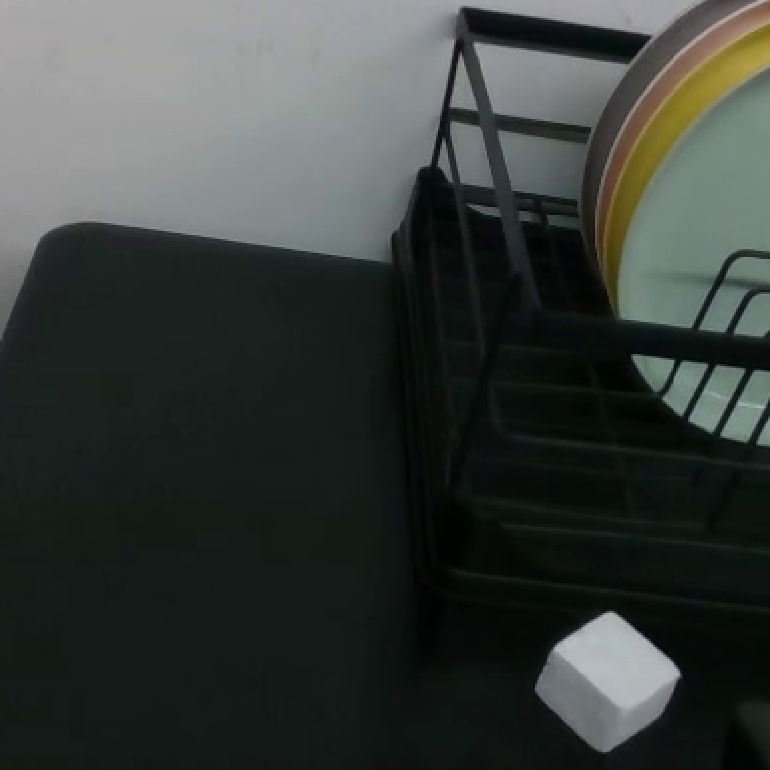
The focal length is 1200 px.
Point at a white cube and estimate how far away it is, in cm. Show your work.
Position in the image: (605, 679)
Opposite edges: (565, 638), (649, 723)
Apparent size = √((649 - 565)² + (723 - 638)²) = 120 px
True size ≈ 4.3 cm
Distance = focal length × true size / apparent size = 1200 × 4.3 / 120 = 43.0 cm
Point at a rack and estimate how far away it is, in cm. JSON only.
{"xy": [570, 498], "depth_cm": 53.0}
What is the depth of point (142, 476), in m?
0.521
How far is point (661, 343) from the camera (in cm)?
41.4
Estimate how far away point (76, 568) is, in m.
0.471
